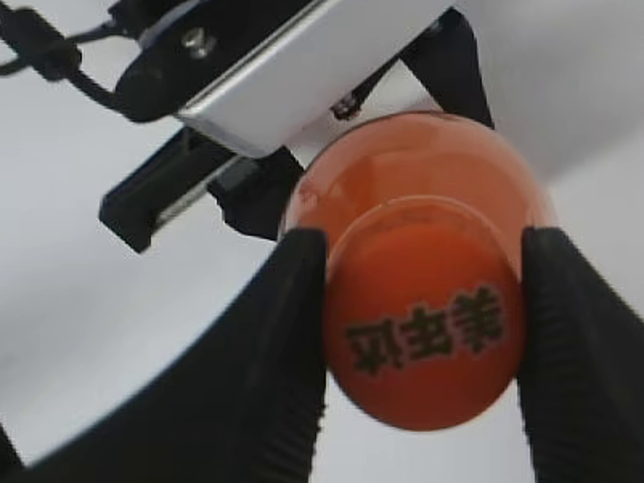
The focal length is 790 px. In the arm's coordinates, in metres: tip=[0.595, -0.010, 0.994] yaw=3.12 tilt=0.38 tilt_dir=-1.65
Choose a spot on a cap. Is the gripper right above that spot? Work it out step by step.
Cap: at (423, 332)
Going straight down, the gripper lands at: (426, 291)
Offset right in the image ≈ -0.001 m
Offset up in the image ≈ -0.001 m
Image right, in the arm's axes = (cos(yaw), sin(yaw)) = (cos(3.12), sin(3.12)) = (-1.000, 0.022)
Image up, in the arm's axes = (-sin(yaw), cos(yaw)) = (-0.022, -1.000)
Move = offset right × image right + offset up × image up = -0.001 × (-1.000, 0.022) + (-0.001) × (-0.022, -1.000) = (0.001, 0.001) m
Target = tip + move = (0.595, -0.010) + (0.001, 0.001) = (0.596, -0.009) m
Length of the move = √(0.001² + 0.001²) = 0.001 m
Lined up (within 0.02 m)? 0.001 < 0.02, so yes
